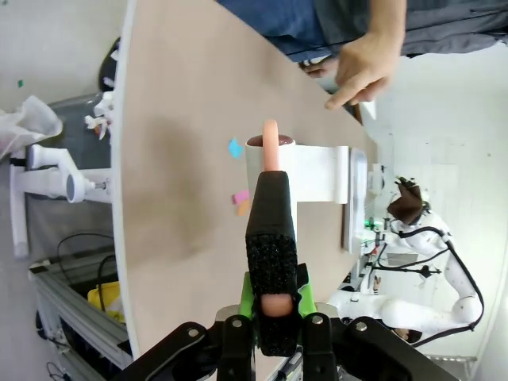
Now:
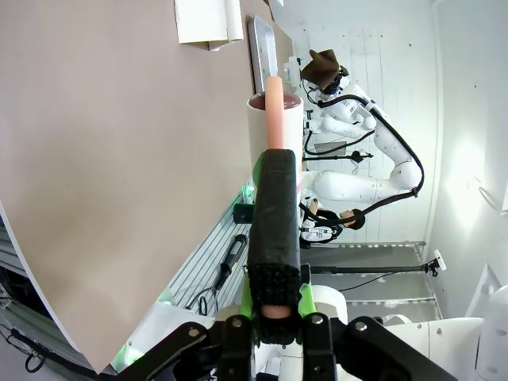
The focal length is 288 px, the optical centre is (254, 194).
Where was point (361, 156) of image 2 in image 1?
[430, 272]
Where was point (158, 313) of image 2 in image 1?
out of view
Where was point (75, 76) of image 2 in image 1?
[208, 255]
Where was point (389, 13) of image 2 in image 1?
[471, 121]
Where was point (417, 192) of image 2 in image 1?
[474, 326]
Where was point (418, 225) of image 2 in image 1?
[473, 340]
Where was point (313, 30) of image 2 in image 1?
[399, 135]
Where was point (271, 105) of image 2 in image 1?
moved
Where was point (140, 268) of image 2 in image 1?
out of view
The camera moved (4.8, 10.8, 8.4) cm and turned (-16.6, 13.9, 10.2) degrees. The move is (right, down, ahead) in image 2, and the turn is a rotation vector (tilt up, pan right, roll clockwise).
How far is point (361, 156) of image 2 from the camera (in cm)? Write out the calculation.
In image 1: (430, 272)
Lens distortion: too large to triangulate
Depth ≈ 255.6 cm
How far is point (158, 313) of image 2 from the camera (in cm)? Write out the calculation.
In image 1: out of view, so can't triangulate
Depth ≈ 50.4 cm
